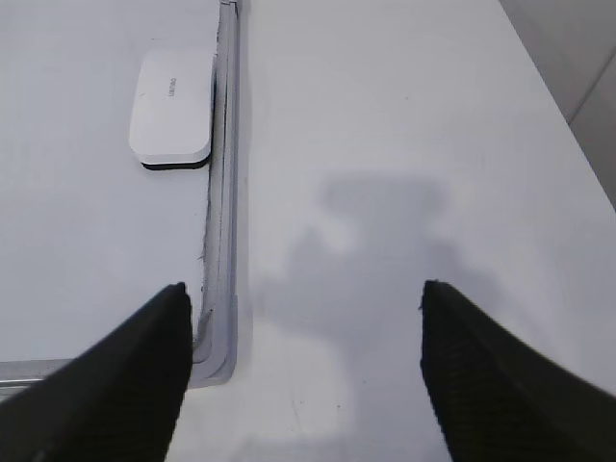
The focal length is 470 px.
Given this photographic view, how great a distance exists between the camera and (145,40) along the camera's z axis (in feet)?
1.591

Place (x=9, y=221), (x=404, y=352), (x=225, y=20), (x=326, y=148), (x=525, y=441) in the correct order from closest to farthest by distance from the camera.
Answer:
(x=525, y=441) → (x=404, y=352) → (x=9, y=221) → (x=326, y=148) → (x=225, y=20)

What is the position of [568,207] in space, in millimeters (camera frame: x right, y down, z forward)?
(207, -5, 382)

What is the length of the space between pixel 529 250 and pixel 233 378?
0.234 meters

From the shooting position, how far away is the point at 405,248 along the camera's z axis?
1.167 ft

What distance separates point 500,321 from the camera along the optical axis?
1.059ft

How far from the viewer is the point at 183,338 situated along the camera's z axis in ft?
0.361

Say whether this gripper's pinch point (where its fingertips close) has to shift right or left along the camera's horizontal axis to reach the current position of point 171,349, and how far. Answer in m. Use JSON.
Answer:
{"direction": "left", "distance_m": 0.029}

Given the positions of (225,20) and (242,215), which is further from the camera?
(225,20)

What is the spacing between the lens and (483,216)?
0.375m

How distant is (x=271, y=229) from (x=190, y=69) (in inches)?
6.50

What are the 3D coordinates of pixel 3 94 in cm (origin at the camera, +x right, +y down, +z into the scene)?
(-27.8, -10.7, 43.1)

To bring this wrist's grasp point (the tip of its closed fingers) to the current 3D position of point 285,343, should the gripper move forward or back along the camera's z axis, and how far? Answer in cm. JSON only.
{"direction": "forward", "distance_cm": 19.1}

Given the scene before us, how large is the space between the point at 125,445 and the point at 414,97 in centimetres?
42.5

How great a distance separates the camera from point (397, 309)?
1.074ft

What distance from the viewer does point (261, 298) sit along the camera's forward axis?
0.330 meters

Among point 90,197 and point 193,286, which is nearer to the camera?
point 193,286

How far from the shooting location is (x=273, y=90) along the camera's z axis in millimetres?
456

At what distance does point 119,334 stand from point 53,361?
0.776 ft

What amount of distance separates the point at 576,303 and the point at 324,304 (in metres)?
0.175

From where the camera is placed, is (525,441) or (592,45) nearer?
(525,441)

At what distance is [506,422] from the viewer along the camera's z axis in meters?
0.074

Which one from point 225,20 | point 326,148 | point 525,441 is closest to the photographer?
point 525,441

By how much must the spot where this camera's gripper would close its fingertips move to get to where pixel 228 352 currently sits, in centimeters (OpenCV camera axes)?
(-4.9, 6.1, 17.2)

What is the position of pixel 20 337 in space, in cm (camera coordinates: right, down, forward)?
(-18.2, 7.8, 29.9)

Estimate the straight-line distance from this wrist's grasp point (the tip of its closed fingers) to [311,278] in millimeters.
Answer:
220

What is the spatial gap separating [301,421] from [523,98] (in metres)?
0.360
